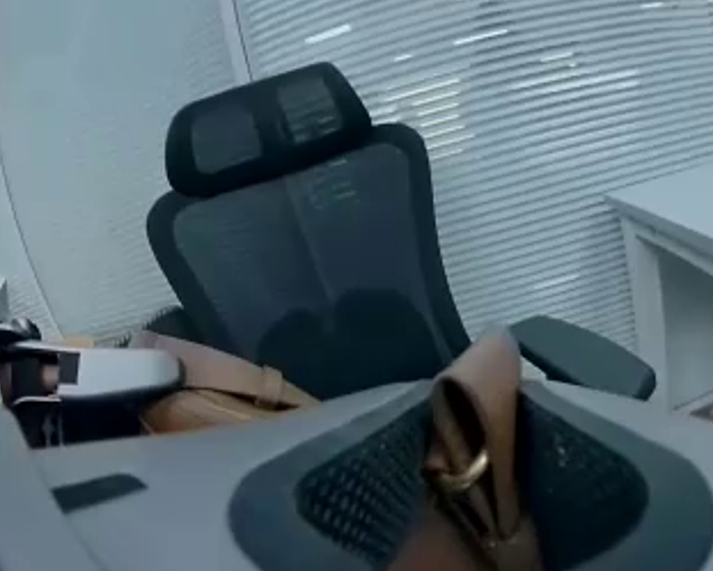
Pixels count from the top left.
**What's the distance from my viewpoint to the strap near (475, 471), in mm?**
99 millimetres

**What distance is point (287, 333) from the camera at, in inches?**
25.8 inches

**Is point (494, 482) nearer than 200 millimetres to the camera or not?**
yes

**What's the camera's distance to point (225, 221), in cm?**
64.9 centimetres

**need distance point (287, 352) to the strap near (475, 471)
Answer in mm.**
583 millimetres

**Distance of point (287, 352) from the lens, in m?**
0.658 metres

